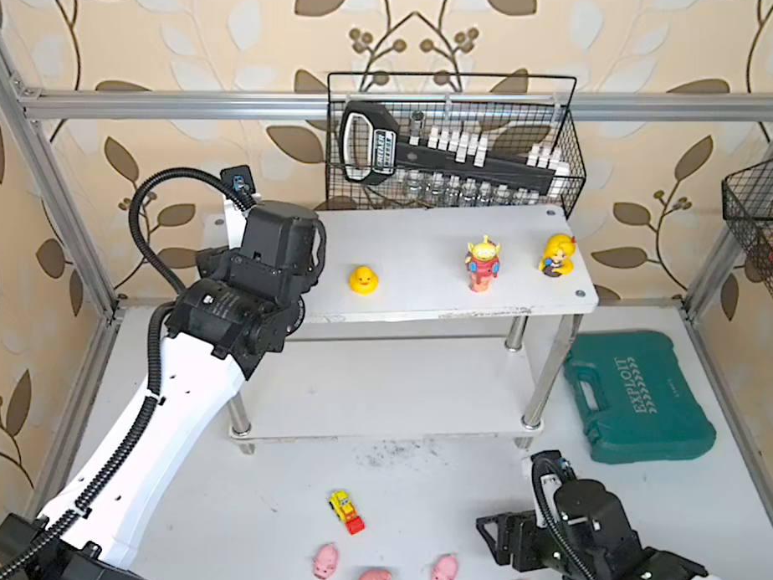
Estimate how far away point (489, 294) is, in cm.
75.7
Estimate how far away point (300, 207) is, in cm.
57.1
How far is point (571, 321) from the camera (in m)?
0.783
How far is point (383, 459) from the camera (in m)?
1.003
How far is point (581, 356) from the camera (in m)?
1.074
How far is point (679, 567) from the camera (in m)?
0.617
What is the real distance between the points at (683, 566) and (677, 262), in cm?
74.1
